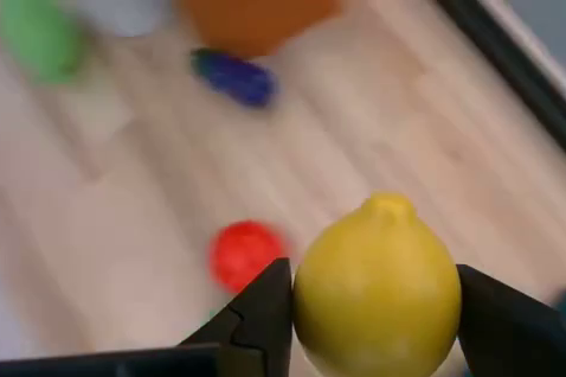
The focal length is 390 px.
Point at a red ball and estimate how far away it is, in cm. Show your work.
Position in the image: (245, 245)
Opposite edges: (212, 275), (270, 228)
Span in pixels = sqrt((270 - 212)^2 + (275 - 228)^2) = 75 px
Physical span ≈ 5.3 cm
Depth = focal length * physical span / span in pixels = 390 * 5.3 / 75 = 27.6 cm
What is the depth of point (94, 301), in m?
0.318
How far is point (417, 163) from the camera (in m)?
0.306
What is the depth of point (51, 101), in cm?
34.3
